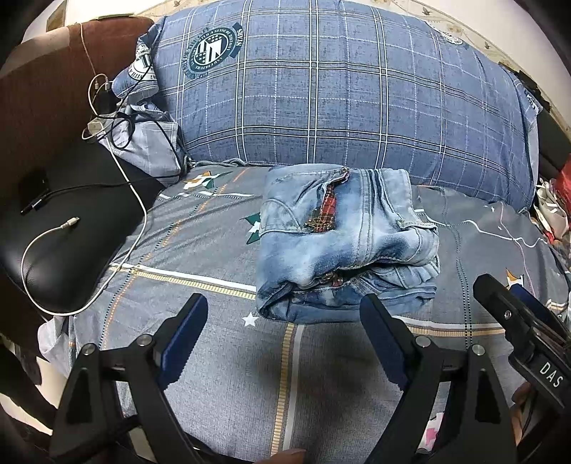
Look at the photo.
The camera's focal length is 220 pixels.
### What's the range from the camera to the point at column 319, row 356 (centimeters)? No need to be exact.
approx. 19 centimeters

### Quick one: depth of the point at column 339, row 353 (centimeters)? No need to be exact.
approx. 19 centimeters

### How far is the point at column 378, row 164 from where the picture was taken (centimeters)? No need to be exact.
approx. 44 centimeters

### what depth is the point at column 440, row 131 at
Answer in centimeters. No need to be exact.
approx. 36 centimeters

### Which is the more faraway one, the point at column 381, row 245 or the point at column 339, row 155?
the point at column 339, row 155

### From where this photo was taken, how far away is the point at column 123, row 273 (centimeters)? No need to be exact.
approx. 25 centimeters

